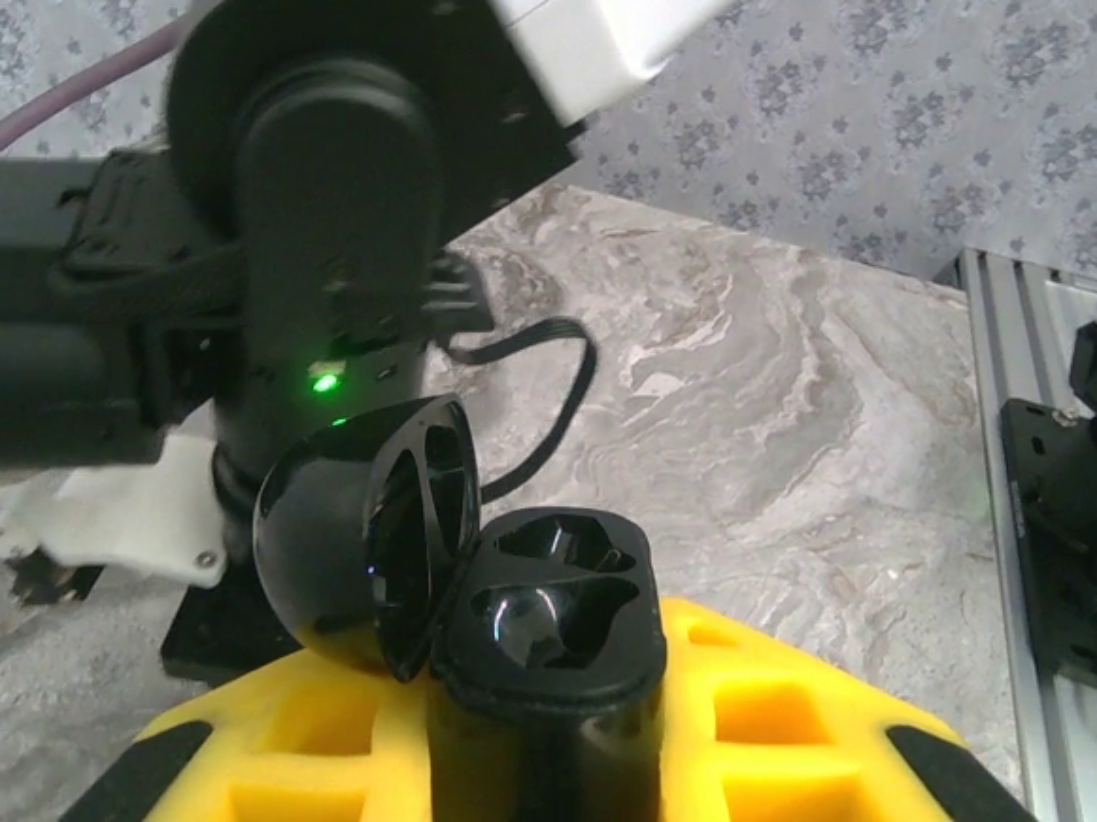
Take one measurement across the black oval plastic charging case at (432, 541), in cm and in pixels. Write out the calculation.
True span ≈ 3.8 cm
Edge pixels: (266, 478), (661, 630)
Span in pixels = sqrt((661 - 266)^2 + (630 - 478)^2) = 423 px
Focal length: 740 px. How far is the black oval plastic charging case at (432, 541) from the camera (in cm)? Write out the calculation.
Depth = focal length * true span / span in pixels = 740 * 3.8 / 423 = 6.6 cm
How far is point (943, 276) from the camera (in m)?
0.675
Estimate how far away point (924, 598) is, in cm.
37.2
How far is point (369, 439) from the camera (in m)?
0.068
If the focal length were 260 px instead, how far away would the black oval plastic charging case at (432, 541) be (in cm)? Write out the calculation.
Depth = focal length * true span / span in pixels = 260 * 3.8 / 423 = 2.3 cm
